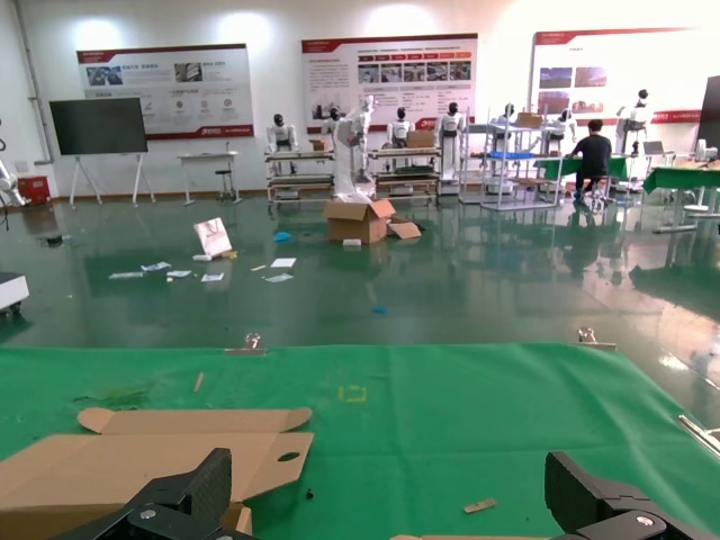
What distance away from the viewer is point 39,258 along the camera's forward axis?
4.441 meters

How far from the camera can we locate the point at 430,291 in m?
3.505

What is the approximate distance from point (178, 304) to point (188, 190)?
4.247 metres

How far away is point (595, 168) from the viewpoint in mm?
5686

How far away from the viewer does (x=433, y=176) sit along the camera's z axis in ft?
21.587

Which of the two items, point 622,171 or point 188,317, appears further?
point 622,171

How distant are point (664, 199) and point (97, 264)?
7.500 meters

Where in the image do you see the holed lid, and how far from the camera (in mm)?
(145, 456), 488 mm

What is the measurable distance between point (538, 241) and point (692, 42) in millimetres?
4270

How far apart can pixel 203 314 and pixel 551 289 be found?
2.696 metres

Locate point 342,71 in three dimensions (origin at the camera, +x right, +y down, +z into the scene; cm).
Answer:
(-29.4, -297.5, 649.5)

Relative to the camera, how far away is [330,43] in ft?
20.912

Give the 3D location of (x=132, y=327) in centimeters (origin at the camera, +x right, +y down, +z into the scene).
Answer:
(-154.3, 37.2, 293.6)

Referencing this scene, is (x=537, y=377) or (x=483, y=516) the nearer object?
(x=483, y=516)

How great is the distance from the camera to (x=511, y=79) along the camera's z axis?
6.489 m

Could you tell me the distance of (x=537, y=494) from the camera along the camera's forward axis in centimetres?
44.5

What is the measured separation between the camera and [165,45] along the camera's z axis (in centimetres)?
631.9
